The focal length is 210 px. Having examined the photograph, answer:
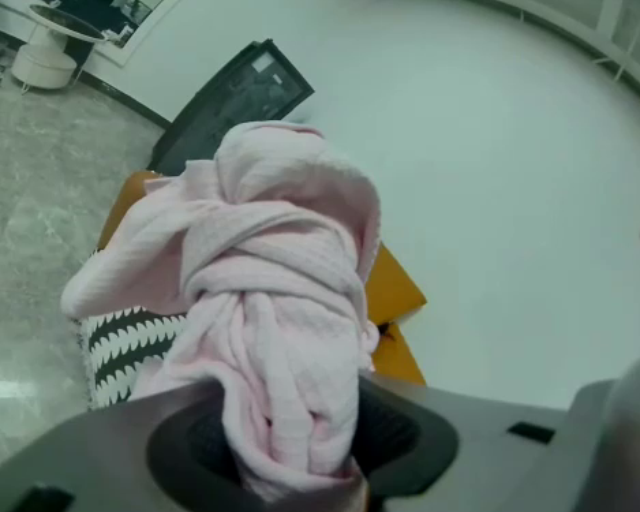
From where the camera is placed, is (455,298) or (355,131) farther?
(355,131)

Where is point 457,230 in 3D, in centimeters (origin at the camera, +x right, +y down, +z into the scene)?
(48.2, -9.6, 65.4)

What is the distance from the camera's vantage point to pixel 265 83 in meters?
0.925

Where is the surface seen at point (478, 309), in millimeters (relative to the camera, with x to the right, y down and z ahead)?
(514, 163, 567)

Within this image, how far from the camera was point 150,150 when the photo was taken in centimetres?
119.3

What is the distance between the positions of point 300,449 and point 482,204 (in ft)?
2.836

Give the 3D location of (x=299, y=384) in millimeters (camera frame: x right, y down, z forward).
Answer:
(-7, 47, 67)

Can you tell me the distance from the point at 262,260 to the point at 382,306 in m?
0.501

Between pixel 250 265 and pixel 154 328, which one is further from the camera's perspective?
pixel 154 328

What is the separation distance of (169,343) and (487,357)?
0.860 m

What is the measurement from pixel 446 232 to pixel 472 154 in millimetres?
357

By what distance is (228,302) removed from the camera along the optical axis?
0.078m

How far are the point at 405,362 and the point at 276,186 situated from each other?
1.776ft

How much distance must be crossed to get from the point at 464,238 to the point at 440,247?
3.67 inches

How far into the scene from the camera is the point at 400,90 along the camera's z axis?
2.910ft

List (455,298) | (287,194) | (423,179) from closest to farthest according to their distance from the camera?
(287,194) → (455,298) → (423,179)

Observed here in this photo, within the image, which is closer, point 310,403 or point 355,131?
point 310,403

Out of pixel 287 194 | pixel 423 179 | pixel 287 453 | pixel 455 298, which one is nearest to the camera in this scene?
pixel 287 453

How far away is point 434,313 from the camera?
24.54 inches

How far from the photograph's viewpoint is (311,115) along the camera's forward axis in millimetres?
1108

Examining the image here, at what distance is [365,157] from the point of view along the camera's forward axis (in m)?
0.883

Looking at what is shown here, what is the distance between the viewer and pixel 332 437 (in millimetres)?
62

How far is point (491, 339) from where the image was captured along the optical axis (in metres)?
0.524
